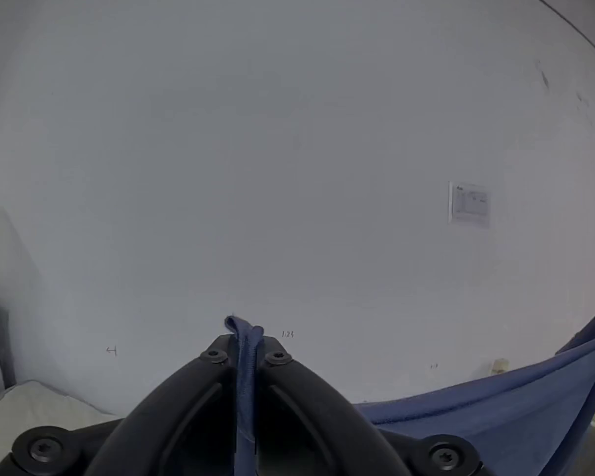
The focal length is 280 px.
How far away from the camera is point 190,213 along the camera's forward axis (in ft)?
2.915

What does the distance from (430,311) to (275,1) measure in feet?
4.654

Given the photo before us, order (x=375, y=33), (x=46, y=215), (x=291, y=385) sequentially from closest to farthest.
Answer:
(x=291, y=385) < (x=46, y=215) < (x=375, y=33)

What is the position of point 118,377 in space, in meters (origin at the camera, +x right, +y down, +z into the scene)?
(-0.655, 0.557, 0.842)

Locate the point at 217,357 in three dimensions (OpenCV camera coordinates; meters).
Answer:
(-0.026, 0.042, 0.089)

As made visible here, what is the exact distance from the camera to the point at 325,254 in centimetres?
93.2

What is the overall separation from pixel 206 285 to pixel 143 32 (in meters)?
1.121

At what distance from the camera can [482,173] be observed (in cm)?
100.5

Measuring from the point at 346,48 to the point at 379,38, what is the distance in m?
0.180

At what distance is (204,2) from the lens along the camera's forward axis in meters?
0.901

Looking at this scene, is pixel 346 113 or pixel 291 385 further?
pixel 346 113

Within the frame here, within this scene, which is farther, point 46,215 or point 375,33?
point 375,33

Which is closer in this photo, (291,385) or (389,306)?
(291,385)

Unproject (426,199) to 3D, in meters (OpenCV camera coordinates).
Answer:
(0.483, -0.132, 0.973)

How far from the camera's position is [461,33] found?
103.1cm

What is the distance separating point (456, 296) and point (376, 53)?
101.2 cm

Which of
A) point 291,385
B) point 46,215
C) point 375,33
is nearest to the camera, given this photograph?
point 291,385

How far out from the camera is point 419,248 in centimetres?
96.7

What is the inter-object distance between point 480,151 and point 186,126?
1190 millimetres

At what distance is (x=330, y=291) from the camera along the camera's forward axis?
93.1 centimetres

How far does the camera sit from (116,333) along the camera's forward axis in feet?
2.787

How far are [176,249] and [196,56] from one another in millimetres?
762

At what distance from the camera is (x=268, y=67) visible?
0.922 meters
